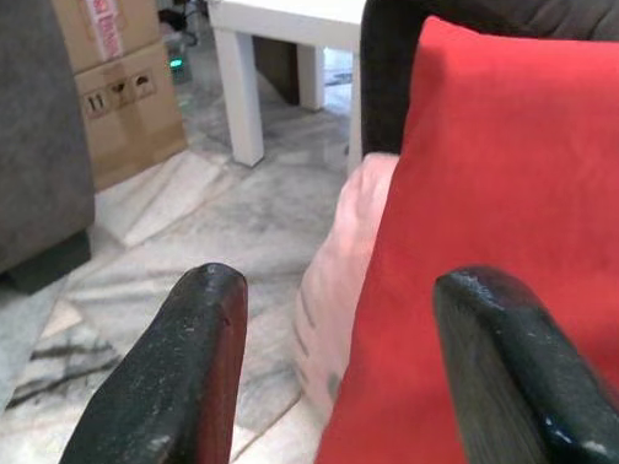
Question: I'd like to know which is nearer the camera: the spot at (443, 206) or the spot at (330, 107).
Answer: the spot at (443, 206)

Question: Depth of the spot at (462, 378) from the viewer?
Answer: 8.6cm

Question: Give me the depth of the spot at (316, 259).
Answer: 55.4cm

